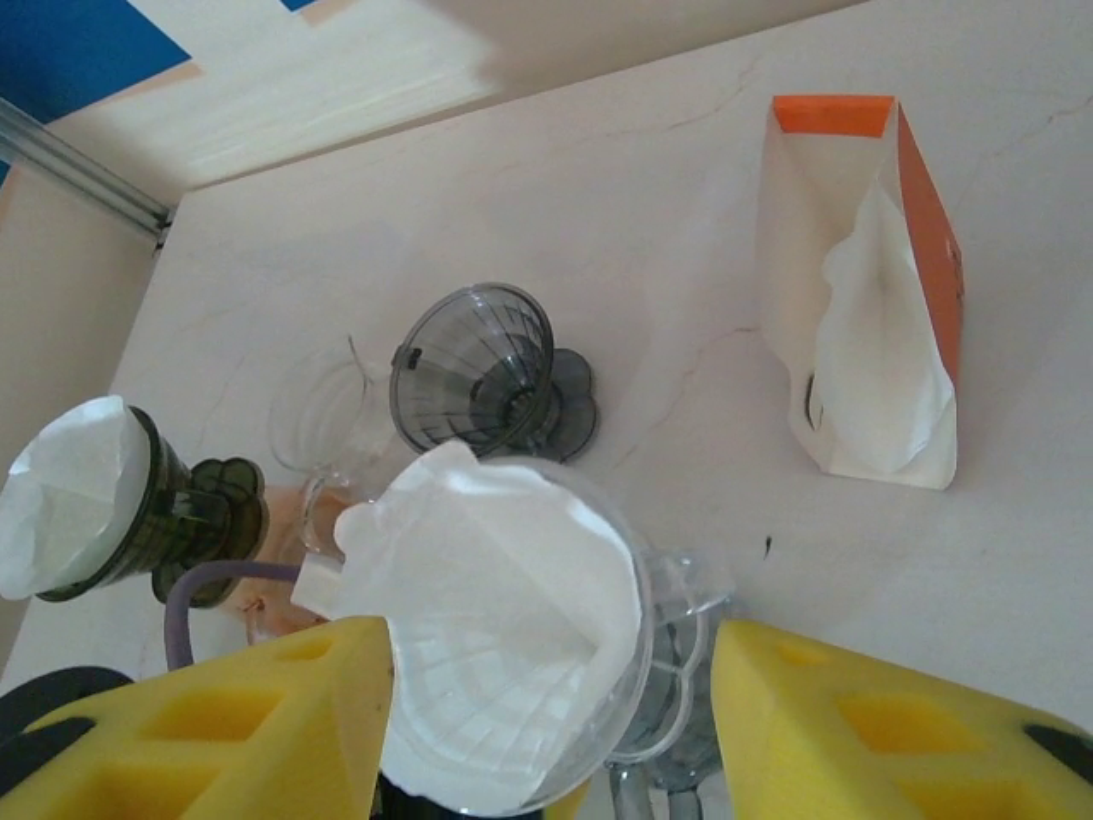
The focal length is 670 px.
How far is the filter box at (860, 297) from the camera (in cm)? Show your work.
True size ≈ 17.2 cm
Edge pixels: (860, 96), (860, 477)
Size in pixels = 477 - 96 = 381 px
Distance = focal length × true size / size in pixels = 670 × 17.2 / 381 = 30.2 cm
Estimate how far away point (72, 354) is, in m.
0.751
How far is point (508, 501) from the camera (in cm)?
20.2
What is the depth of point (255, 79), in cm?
59.9
